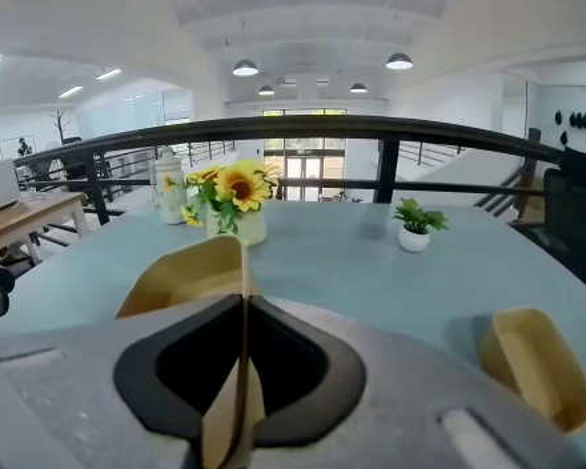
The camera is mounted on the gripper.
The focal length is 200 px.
Work out which of pixel (92, 52) and the container at (176, 277) is closer to the camera.
I'd say the container at (176, 277).
Is pixel (342, 48) nearer the camera than pixel (79, 296), or is it the reverse?
Should be pixel (79, 296).
Can you tell how far pixel (404, 39) is from the camera? [millimeters] No need to be exact.
Approximately 3143 mm.
How far into the scene is pixel (312, 317), counting from the camera? [millimeters] No need to be exact.
Depth: 90 mm.
Give me the range from the camera to pixel (260, 219). [millimeters] No need to be exact.
Pixel (260, 219) sits about 387 mm away.
From where this photo was taken, how far away is pixel (77, 132)? [millimeters] No need to be exact.
Pixel (77, 132) sits about 3073 mm away.
Estimate how far the container at (176, 277) lies from pixel (77, 132) in the physical scene. [millimeters] No need to be exact.
I'd say 6923 mm.
How long would a straight line from pixel (260, 219) to pixel (404, 39) be? [millimeters] No need to be exact.
About 5732 mm apart.
